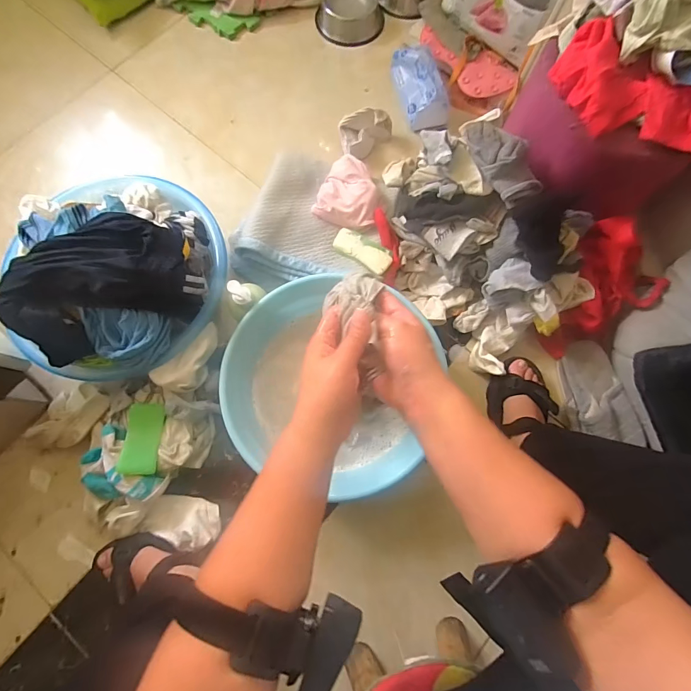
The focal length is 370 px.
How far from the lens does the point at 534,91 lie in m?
0.589

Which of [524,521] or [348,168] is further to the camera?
[348,168]

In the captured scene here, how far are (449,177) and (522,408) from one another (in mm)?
408

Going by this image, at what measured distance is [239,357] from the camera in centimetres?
58.0

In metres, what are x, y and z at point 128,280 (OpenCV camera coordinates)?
(-0.297, -0.089, 0.503)

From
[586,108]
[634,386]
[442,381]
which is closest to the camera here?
[442,381]

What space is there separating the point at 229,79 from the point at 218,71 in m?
0.038

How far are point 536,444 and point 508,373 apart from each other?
0.133 meters

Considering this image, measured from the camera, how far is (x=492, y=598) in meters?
0.239

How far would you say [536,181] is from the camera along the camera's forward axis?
1.921 feet

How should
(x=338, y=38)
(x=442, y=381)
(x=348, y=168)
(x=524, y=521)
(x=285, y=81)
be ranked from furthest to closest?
(x=338, y=38) → (x=285, y=81) → (x=348, y=168) → (x=442, y=381) → (x=524, y=521)

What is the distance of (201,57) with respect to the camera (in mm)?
899

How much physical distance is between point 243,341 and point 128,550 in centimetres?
36.4

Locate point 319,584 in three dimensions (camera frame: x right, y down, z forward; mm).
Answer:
(-44, 403, 620)

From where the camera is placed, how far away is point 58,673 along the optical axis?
22.88 inches

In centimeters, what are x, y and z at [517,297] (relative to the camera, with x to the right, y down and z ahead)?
(31.3, -8.6, 66.7)

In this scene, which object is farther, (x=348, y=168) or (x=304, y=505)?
(x=348, y=168)

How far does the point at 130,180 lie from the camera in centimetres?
67.4

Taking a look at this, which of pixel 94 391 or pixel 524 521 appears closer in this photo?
pixel 524 521

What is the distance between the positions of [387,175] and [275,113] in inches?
12.08

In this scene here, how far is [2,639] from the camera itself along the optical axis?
0.594m

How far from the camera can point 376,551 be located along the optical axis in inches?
24.43

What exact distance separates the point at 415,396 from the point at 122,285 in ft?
1.426
